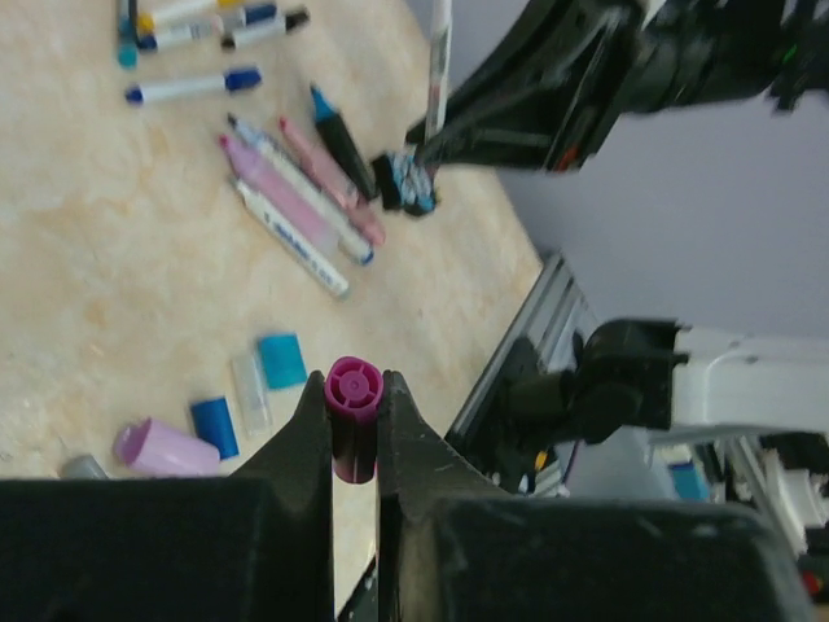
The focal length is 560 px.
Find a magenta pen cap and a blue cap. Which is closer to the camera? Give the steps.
Magenta pen cap: at (159, 452), depth ≈ 24.6 cm
Blue cap: at (277, 346), depth ≈ 32.1 cm
Comparison: 24.6 < 32.1
Answer: magenta pen cap
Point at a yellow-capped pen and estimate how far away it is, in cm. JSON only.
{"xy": [148, 25], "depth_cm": 32.7}
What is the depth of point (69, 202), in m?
0.267
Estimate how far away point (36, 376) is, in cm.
23.4
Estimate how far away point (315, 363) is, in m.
0.358
